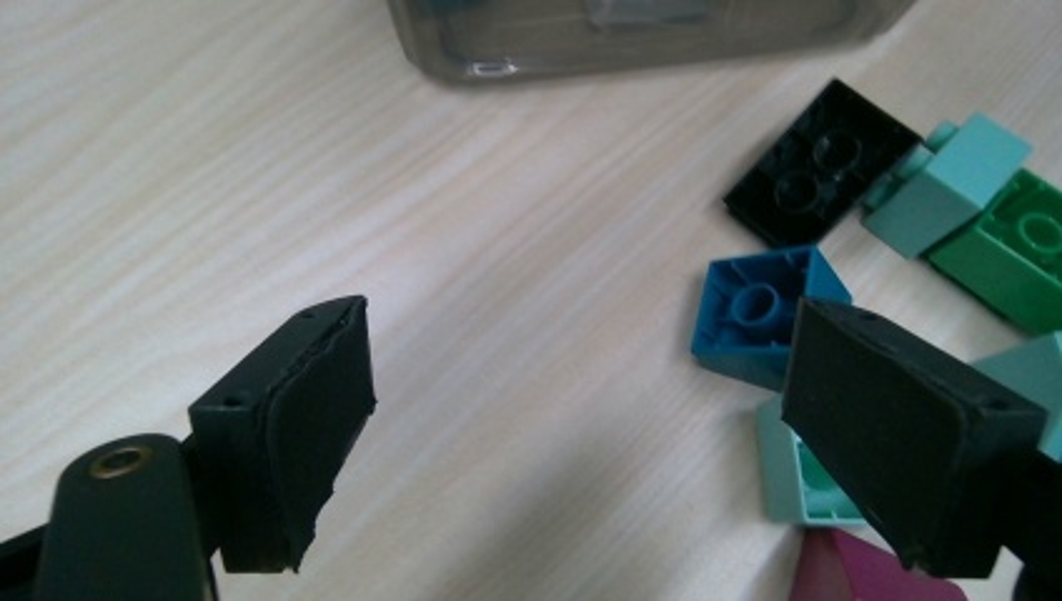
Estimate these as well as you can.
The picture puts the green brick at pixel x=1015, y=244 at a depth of 161 mm.
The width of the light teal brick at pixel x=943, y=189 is 25 mm.
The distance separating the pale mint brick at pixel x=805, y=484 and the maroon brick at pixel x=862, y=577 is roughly 23 mm.
